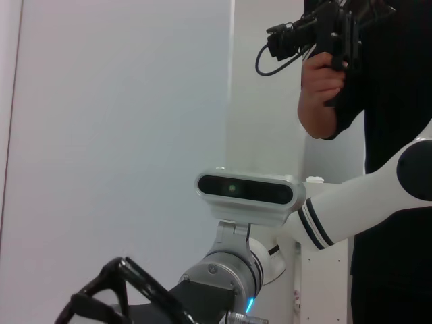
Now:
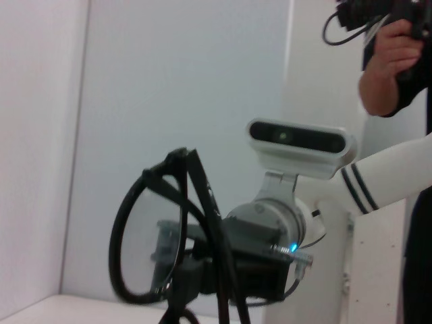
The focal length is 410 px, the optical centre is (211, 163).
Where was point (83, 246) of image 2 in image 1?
[17, 294]
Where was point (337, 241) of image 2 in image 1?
[287, 260]
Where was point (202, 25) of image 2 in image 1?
[141, 52]
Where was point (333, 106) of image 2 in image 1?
[274, 126]
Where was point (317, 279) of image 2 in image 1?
[269, 299]
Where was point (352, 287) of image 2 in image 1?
[304, 304]
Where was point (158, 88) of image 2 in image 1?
[96, 118]
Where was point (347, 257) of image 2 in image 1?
[297, 275]
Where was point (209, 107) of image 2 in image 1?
[152, 137]
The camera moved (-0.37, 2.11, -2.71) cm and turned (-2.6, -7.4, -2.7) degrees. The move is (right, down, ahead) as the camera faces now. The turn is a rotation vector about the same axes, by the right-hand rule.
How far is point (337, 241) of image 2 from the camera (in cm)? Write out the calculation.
Match in image 1: (287, 260)
Lens distortion: small
Corrected for the turn = (287, 260) rotated by (2.6, 7.4, 2.7) degrees = (338, 248)
Disparity in y = 248 − 241 = 7 px, too small to triangulate
Estimated depth ≈ 173.6 cm
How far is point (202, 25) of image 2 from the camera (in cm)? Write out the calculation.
Match in image 1: (141, 52)
Lens distortion: small
Corrected for the turn = (141, 52) rotated by (2.6, 7.4, 2.7) degrees = (200, 31)
Disparity in y = 31 − 25 = 6 px, too small to triangulate
Estimated depth ≈ 77.8 cm
